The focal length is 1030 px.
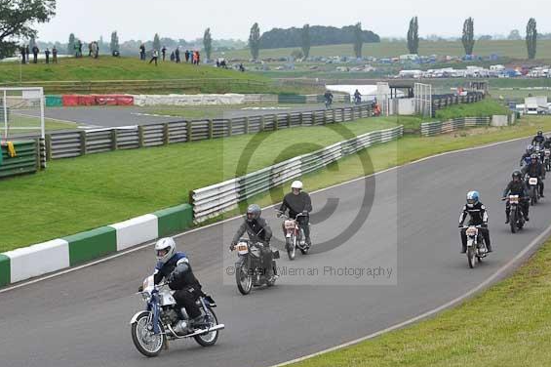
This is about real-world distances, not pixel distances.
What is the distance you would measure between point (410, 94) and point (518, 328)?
190 ft

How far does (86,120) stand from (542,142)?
28.3 metres

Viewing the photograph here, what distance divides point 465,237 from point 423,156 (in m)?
26.7

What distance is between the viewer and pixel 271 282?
69.4 ft

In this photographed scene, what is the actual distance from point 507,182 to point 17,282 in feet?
80.1

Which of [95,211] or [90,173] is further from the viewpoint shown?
[90,173]

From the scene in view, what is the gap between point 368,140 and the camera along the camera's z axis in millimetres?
54467

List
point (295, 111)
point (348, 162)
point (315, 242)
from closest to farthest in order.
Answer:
point (315, 242), point (348, 162), point (295, 111)

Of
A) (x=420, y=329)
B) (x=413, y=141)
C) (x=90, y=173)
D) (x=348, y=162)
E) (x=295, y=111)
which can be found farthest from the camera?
(x=295, y=111)

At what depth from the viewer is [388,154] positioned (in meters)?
51.2

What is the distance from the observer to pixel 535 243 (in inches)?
1048

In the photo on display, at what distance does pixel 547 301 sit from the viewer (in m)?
18.8

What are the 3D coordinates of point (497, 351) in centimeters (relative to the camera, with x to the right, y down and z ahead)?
(307, 232, 1412)

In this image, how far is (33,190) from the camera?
30978 millimetres

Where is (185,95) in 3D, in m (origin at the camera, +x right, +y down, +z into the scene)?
(-6.83, -6.72, 78.94)

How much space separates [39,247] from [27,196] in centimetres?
757

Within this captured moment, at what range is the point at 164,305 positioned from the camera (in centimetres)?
1552

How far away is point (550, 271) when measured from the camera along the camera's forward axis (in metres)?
22.2

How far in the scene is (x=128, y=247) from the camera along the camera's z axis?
2593 cm

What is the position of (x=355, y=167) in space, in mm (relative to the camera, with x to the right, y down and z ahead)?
(3554, -716, 45765)

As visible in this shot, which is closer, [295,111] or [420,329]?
[420,329]

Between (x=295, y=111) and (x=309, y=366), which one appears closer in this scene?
(x=309, y=366)

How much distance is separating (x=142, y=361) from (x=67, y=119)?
154 ft
